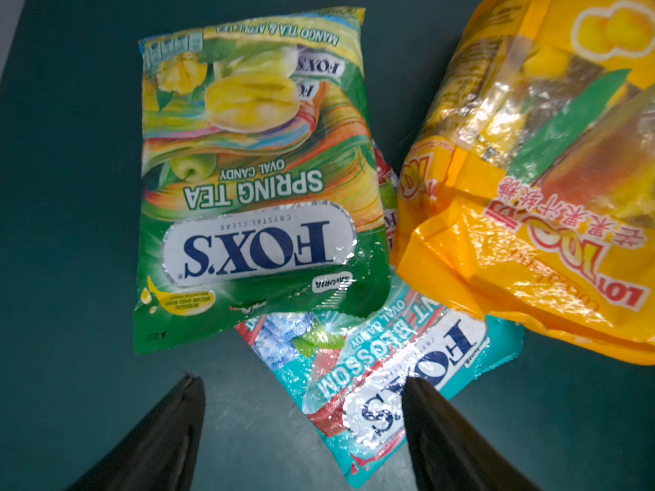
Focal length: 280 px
Lining the jaws up with the green bag located at <255, 191> requires a translation of 2.4 cm to the left and 4.6 cm up.
